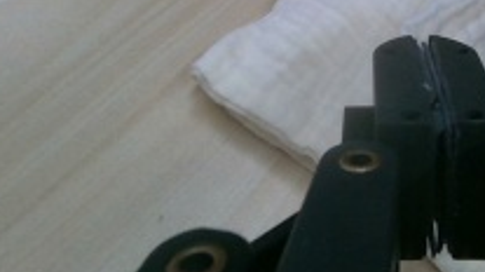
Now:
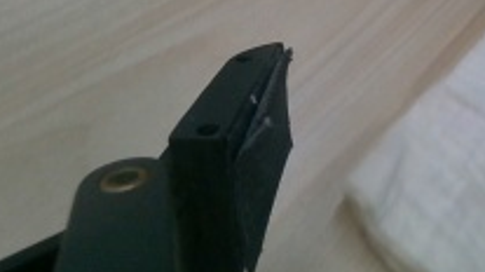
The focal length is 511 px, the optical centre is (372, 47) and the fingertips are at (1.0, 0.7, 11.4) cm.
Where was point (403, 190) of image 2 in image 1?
[240, 62]
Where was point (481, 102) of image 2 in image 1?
out of view
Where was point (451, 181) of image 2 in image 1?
[285, 50]
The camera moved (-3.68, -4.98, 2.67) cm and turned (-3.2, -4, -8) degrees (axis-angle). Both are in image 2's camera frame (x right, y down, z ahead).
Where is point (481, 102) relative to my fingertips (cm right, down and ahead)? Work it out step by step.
In image 1: out of view, so can't triangulate
Depth ≈ 18.9 cm
Right of the camera = (x − centre x) × depth ÷ focal length = (481 − 372) × 18.9 ÷ 511 = 4.0 cm
Down from the camera = (y − centre y) × depth ÷ focal length = (102 − 47) × 18.9 ÷ 511 = 2.0 cm
Offset = (right, down, depth) − fingertips = (4.0, 2.0, 18.9) − (1.0, 0.7, 11.4) = (3.0, 1.3, 7.5) cm
Between the fingers? no
